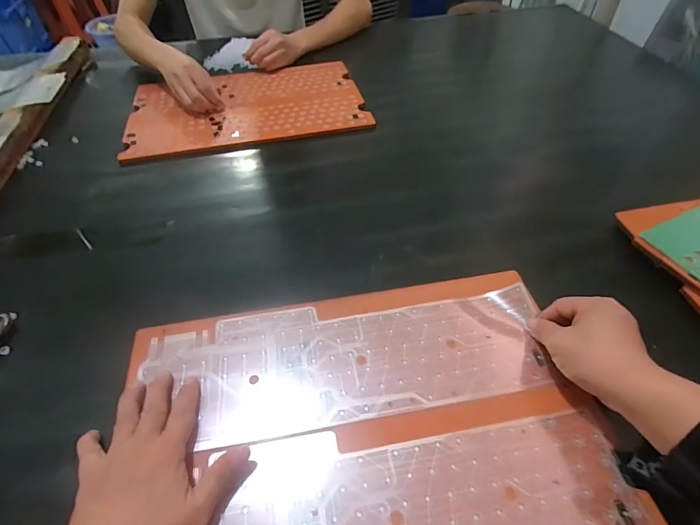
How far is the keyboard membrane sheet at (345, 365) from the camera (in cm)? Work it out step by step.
Opposite edges: (138, 378), (535, 302)
Real size ≈ 40.1 cm
Size in pixels = sqrt((535 - 138)^2 + (378 - 302)^2) = 404 px
Focal length ≈ 390 px
Depth = focal length * real size / size in pixels = 390 * 40.1 / 404 = 38.7 cm
